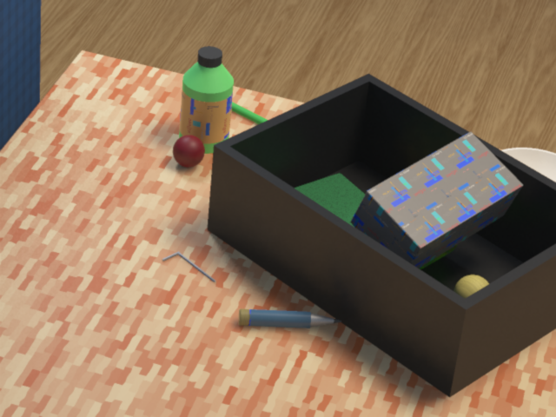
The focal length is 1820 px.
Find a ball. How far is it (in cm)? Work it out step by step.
Location: (188, 150)
Edge pixels: (188, 135), (188, 167)
Apparent size = 167 − 135 = 32 px
True size ≈ 3.9 cm
Depth = focal length × true size ÷ apparent size = 1820 × 3.9 ÷ 32 = 221.8 cm
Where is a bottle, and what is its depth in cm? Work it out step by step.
Location: (207, 99)
Edge pixels: (203, 144), (210, 46)
Apparent size = √((210 − 203)² + (144 − 46)²) = 98 px
True size ≈ 12.3 cm
Depth = focal length × true size ÷ apparent size = 1820 × 12.3 ÷ 98 = 228.4 cm
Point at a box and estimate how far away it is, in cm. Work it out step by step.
Location: (438, 201)
Edge pixels: (413, 165), (460, 242)
Apparent size = √((460 − 413)² + (242 − 165)²) = 90 px
True size ≈ 10.3 cm
Depth = focal length × true size ÷ apparent size = 1820 × 10.3 ÷ 90 = 208.3 cm
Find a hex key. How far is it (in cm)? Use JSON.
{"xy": [190, 262], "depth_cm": 208.3}
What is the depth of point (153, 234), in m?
2.13
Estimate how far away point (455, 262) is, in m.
2.13
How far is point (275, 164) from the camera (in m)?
2.16
